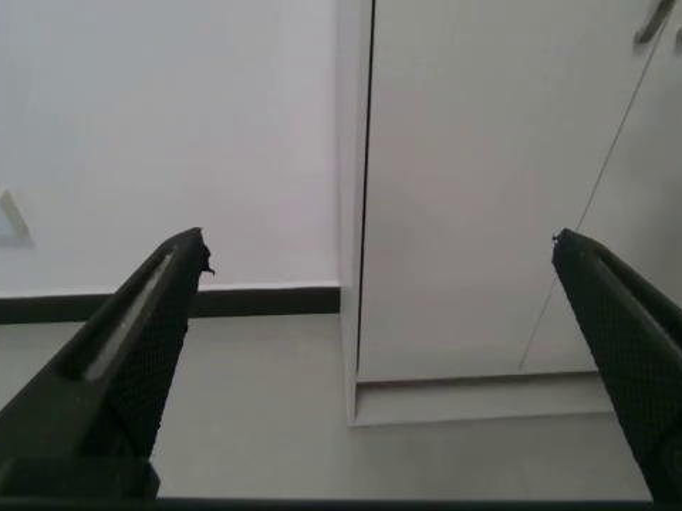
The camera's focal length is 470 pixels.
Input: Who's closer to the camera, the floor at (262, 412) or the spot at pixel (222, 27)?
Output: spot at pixel (222, 27)
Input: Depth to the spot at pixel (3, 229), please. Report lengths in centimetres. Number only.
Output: 68.9
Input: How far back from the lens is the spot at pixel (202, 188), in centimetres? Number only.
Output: 69.4
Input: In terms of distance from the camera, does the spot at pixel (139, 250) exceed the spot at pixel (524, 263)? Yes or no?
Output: yes
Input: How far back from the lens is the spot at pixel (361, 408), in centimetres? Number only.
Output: 71.9
